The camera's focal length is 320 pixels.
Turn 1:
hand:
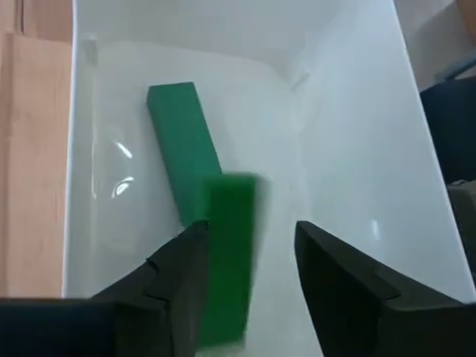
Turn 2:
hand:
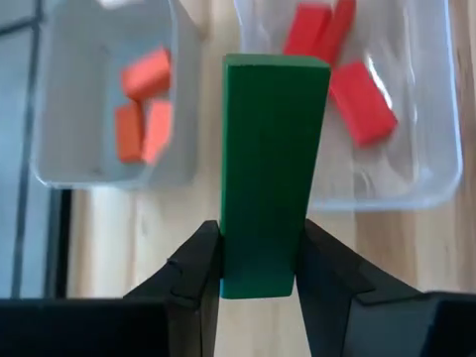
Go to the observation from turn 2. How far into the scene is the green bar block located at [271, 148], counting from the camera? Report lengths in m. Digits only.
0.080
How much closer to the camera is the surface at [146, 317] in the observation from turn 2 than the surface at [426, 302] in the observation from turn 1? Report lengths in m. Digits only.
0.022
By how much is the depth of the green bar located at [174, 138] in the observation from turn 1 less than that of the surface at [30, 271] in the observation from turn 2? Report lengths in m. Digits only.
1.423
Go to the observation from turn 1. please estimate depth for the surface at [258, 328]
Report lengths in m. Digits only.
0.173
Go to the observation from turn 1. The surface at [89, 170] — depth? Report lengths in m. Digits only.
0.158
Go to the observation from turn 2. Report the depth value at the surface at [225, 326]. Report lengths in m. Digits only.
0.298
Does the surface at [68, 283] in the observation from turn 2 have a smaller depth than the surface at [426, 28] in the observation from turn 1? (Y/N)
Y
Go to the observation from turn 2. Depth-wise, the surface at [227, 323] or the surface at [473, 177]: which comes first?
surface at [473, 177]
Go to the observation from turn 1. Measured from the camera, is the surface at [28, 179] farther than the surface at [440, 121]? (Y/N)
N
